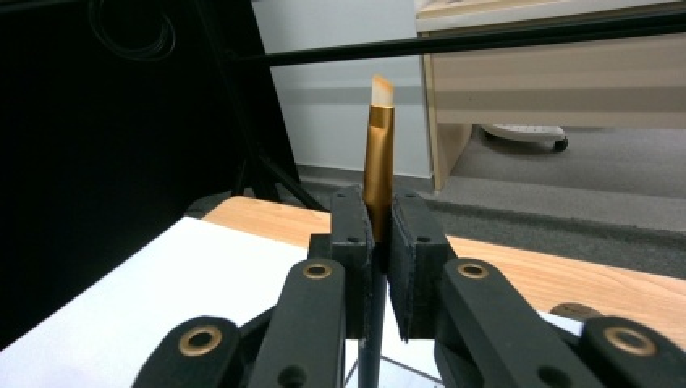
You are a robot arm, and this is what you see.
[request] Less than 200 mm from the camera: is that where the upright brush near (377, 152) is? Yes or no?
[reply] Yes.
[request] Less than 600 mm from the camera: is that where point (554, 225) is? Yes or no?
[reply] No.
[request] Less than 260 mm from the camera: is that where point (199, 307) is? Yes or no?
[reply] No.
